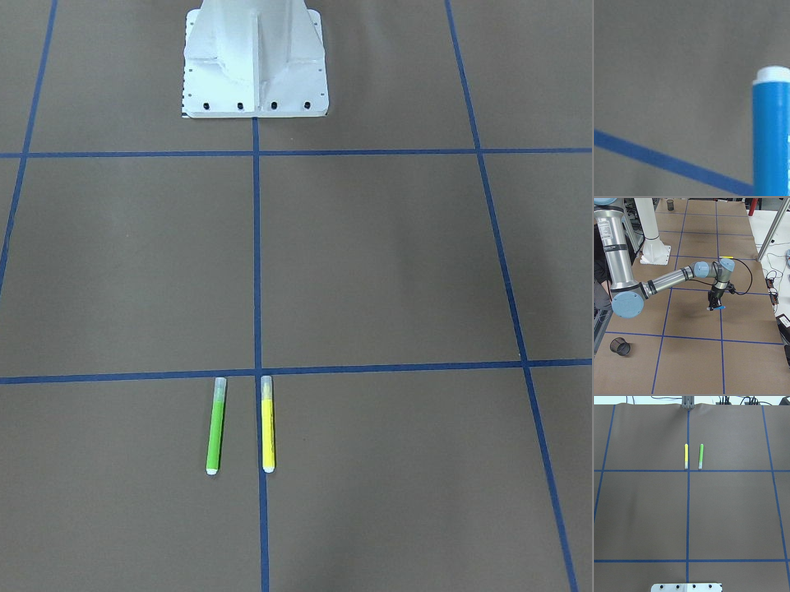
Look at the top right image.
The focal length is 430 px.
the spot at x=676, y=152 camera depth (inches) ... 12
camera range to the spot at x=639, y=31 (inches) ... 11
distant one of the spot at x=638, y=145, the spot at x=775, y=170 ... spot at x=638, y=145
